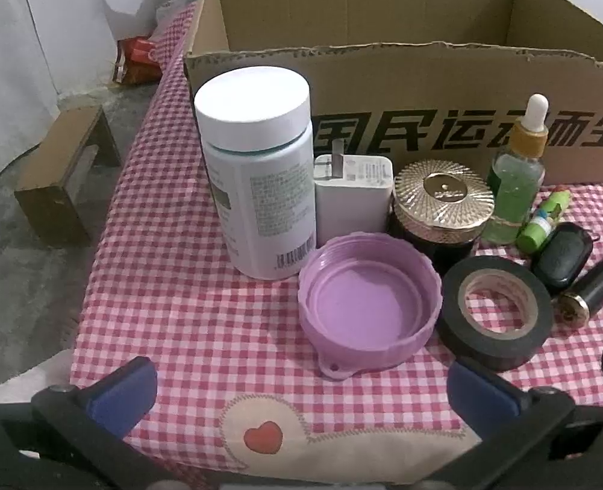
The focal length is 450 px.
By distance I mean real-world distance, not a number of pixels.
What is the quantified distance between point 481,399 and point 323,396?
3.49 inches

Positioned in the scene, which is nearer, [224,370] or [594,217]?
[224,370]

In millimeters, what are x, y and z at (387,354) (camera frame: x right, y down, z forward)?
(35, 44, 178)

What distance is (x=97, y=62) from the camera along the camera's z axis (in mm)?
1421

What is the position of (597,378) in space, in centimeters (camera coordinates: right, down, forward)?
(15.3, 6.7, 18.9)

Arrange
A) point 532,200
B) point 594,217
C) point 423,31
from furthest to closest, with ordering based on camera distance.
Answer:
1. point 423,31
2. point 594,217
3. point 532,200

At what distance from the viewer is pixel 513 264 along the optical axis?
0.217 meters

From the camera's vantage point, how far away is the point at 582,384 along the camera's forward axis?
188mm

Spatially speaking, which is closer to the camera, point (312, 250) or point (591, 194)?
point (312, 250)

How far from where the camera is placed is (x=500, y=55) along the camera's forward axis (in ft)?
0.669

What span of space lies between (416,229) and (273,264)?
71 mm

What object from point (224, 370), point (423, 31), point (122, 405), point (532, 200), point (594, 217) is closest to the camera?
point (122, 405)

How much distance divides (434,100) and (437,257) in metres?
0.084

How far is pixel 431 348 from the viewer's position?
199 mm

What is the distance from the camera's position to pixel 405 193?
0.220 metres

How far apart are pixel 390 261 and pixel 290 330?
5.9cm

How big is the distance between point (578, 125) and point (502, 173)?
8.3 centimetres

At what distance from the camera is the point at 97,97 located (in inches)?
55.22

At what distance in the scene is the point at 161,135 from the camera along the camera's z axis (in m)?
0.329

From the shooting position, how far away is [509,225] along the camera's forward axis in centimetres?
23.6

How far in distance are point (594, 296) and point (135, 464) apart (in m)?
0.232

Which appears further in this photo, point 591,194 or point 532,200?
point 591,194

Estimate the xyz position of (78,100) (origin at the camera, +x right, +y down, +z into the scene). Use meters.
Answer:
(-0.797, -0.523, 1.416)
